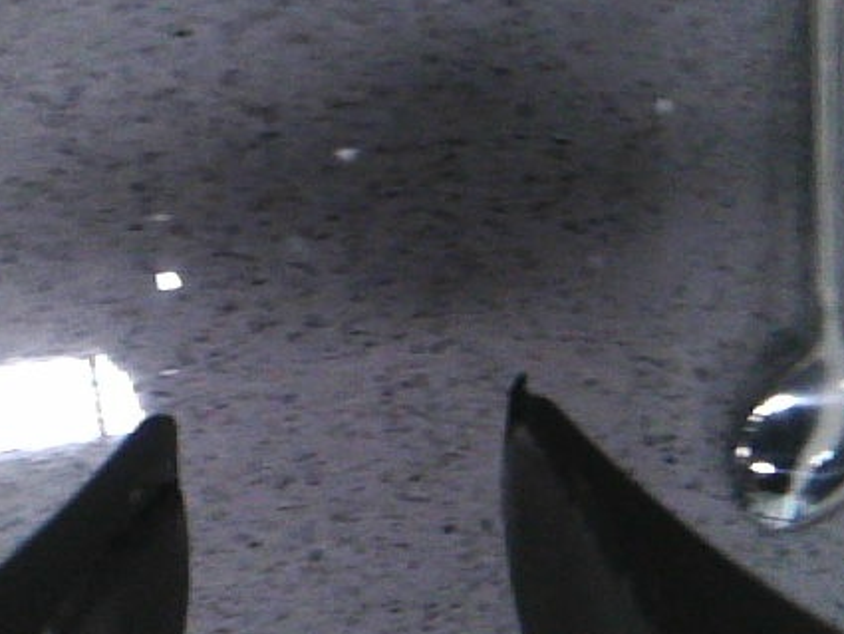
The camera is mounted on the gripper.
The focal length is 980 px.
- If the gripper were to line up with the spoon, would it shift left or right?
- right
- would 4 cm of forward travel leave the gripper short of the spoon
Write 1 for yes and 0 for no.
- 1
